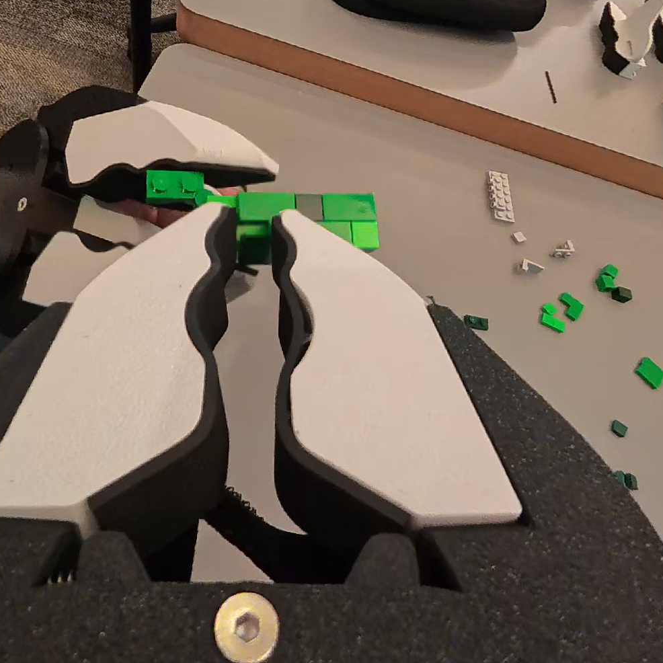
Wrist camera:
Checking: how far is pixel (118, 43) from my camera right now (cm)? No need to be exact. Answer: 124 centimeters
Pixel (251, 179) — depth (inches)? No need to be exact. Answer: 6 inches
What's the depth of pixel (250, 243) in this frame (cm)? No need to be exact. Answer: 14 centimeters
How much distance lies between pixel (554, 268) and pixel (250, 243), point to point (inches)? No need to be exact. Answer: 14 inches
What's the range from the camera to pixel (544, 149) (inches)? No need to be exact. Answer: 19 inches
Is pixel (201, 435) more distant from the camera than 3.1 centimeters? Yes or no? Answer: yes
